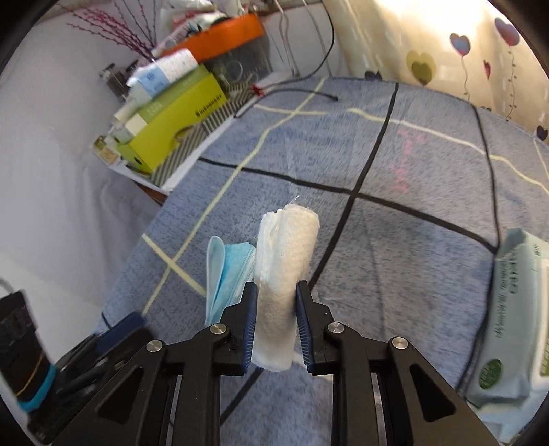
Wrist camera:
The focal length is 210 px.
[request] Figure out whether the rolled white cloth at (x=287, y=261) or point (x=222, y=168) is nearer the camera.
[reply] The rolled white cloth at (x=287, y=261).
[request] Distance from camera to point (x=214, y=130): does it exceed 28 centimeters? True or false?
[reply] True.
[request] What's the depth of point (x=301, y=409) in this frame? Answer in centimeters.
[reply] Roughly 12.2 centimeters.
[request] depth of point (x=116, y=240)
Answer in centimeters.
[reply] Roughly 86.2 centimeters.
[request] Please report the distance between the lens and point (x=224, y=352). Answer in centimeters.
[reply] Roughly 6.7 centimeters.
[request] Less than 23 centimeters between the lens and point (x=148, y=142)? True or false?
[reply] False.
